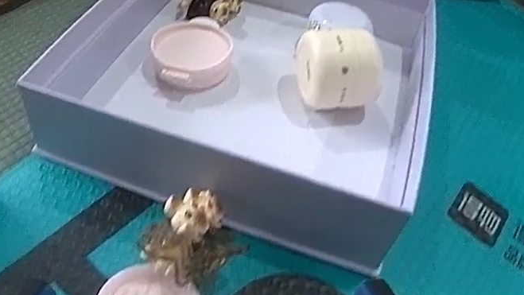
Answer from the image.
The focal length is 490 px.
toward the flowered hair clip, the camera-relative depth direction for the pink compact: closer
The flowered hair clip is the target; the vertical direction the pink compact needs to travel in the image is down.
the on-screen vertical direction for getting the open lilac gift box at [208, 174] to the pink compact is up
